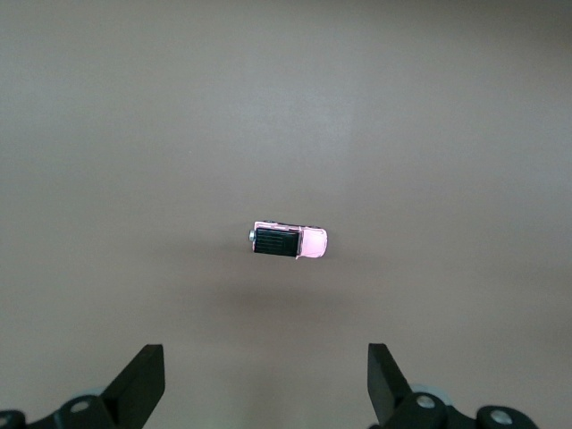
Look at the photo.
remaining end effector advance to the small pink jeep toy near column 273, row 237: 407 millimetres.
